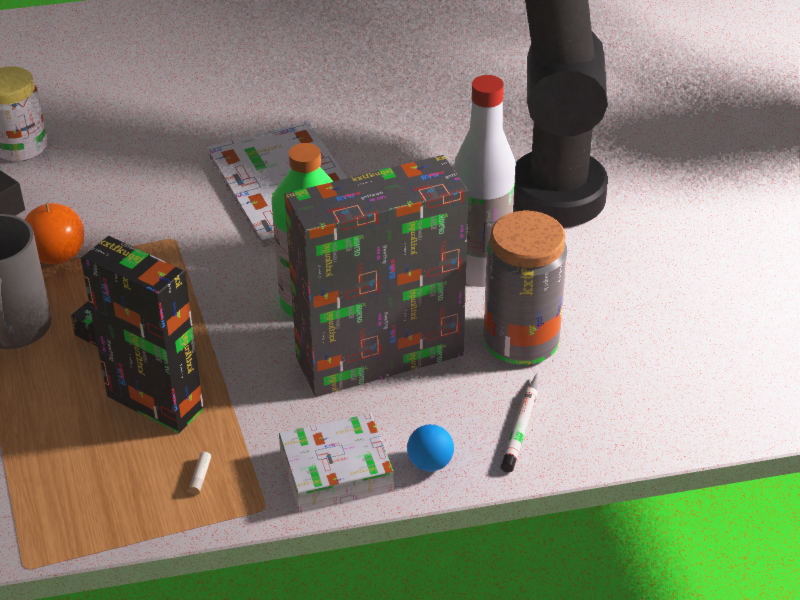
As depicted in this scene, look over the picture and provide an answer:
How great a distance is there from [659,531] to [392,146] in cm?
80.2

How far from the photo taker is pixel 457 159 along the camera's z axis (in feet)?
4.972

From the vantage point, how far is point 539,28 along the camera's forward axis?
1526 millimetres

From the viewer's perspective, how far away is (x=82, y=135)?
1.794m

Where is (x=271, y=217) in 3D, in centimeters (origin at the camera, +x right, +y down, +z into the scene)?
(-13.9, -8.9, 166.4)

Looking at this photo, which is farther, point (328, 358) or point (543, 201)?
point (543, 201)

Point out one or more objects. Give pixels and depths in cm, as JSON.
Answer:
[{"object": "battery", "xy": [199, 473], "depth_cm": 139.3}]

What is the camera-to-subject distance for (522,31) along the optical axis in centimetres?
195.1

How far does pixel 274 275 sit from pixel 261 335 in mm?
91

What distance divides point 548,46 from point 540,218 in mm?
195

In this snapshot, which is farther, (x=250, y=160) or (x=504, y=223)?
(x=250, y=160)

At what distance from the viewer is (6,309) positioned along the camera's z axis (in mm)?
1494

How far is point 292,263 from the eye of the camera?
142.0 cm

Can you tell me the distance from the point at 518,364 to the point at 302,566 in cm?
81.4

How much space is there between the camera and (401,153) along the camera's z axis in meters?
1.764

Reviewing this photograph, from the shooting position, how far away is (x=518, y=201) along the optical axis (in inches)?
65.60

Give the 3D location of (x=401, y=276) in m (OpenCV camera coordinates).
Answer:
(0.001, -0.022, 1.416)
